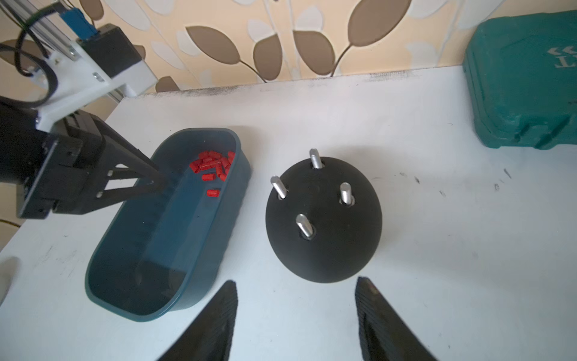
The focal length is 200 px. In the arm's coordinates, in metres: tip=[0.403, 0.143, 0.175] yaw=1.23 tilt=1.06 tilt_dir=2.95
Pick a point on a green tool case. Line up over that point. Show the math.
Green tool case: at (520, 64)
Where the gripper would land: (332, 308)
Gap right in the image ≈ 0.261 m
Gap up in the image ≈ 0.238 m
Image right, in the arm's axes = (cos(yaw), sin(yaw)) = (cos(1.23), sin(1.23)) = (0.334, 0.942)
Image up, in the arm's axes = (-sin(yaw), cos(yaw)) = (-0.942, 0.334)
Move = gap right × image right + gap up × image up = 0.261 × (0.334, 0.942) + 0.238 × (-0.942, 0.334) = (-0.137, 0.325) m
New position = tip + move = (0.403, 0.143) + (-0.137, 0.325) = (0.266, 0.468) m
Distance to move = √((-0.137)² + 0.325²) = 0.353 m
Already lined up (within 0.02 m)? 0.353 ≥ 0.02, so no
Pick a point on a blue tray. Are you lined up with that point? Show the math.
Blue tray: at (157, 257)
Where the gripper would land: (332, 308)
Gap right in the image ≈ -0.268 m
Gap up in the image ≈ 0.063 m
Image right, in the arm's axes = (cos(yaw), sin(yaw)) = (cos(1.23), sin(1.23)) = (0.334, 0.942)
Image up, in the arm's axes = (-sin(yaw), cos(yaw)) = (-0.942, 0.334)
Move = gap right × image right + gap up × image up = -0.268 × (0.334, 0.942) + 0.063 × (-0.942, 0.334) = (-0.149, -0.231) m
New position = tip + move = (0.403, 0.143) + (-0.149, -0.231) = (0.254, -0.088) m
Distance to move = √((-0.149)² + (-0.231)²) = 0.275 m
Lined up (within 0.02 m)? 0.275 ≥ 0.02, so no
